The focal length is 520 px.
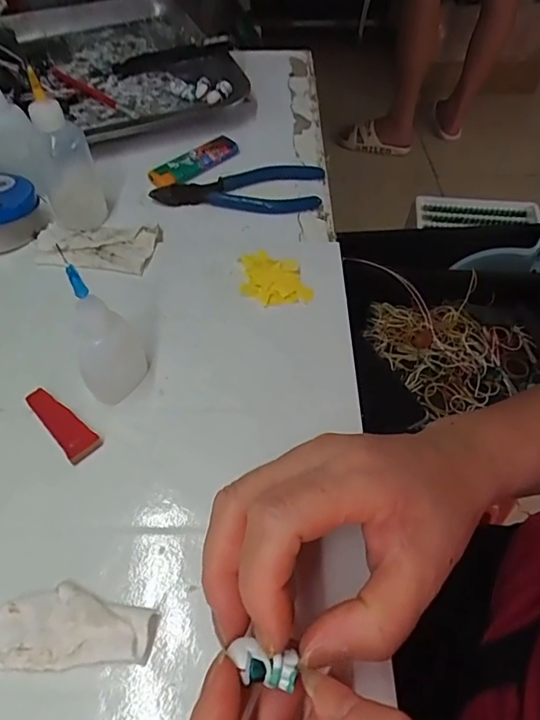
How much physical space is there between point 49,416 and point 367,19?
1.995 meters

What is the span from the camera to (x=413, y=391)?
605 mm

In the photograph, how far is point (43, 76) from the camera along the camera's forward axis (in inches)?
19.81

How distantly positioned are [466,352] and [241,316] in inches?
15.77

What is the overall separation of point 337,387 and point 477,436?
8.1 centimetres

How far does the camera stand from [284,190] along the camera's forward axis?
415mm

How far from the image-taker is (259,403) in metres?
0.301

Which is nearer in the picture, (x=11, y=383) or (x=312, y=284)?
(x=11, y=383)

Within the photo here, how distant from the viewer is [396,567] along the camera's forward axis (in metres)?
0.194

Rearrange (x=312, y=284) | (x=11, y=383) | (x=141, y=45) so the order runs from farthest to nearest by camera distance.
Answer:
(x=141, y=45) → (x=312, y=284) → (x=11, y=383)

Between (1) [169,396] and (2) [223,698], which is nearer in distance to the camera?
(2) [223,698]

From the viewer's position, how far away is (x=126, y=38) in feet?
1.748

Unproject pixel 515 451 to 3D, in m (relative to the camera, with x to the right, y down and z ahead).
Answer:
(0.113, 0.042, 0.241)

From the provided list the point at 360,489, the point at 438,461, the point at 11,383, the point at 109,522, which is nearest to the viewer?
the point at 360,489

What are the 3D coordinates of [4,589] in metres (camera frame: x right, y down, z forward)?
(-0.120, 0.104, 0.238)

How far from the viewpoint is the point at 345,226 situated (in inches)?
81.23

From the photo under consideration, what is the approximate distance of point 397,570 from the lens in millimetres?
193

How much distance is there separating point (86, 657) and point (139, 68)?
0.492 m

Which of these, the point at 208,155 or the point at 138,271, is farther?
the point at 208,155

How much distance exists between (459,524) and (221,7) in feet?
2.423

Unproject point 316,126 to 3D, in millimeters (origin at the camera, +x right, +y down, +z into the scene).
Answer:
(41, -203, 454)

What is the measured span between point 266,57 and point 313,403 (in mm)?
386

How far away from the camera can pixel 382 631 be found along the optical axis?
0.180m
